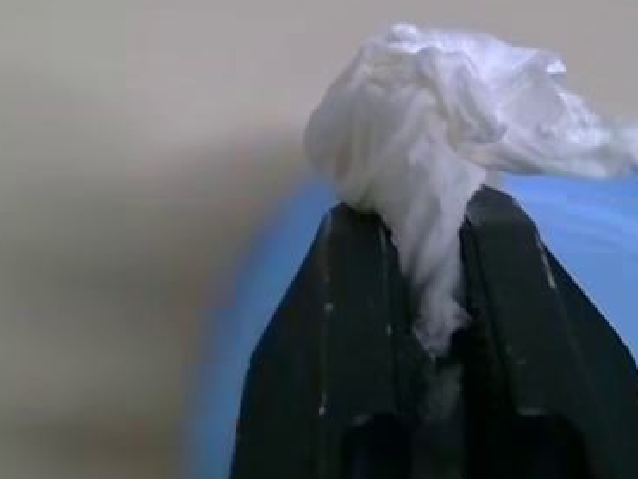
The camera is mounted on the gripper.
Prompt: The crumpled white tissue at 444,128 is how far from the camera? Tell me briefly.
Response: Along the camera's viewing axis, the crumpled white tissue at 444,128 is 80 mm out.

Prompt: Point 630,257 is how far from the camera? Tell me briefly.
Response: Along the camera's viewing axis, point 630,257 is 224 mm out.

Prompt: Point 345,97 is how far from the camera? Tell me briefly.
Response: Along the camera's viewing axis, point 345,97 is 89 mm out.

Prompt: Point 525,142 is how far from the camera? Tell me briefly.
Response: Along the camera's viewing axis, point 525,142 is 83 mm out.

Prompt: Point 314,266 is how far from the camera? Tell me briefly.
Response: Along the camera's viewing axis, point 314,266 is 71 mm out.

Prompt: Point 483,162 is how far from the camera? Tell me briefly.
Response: Along the camera's viewing axis, point 483,162 is 82 mm out.

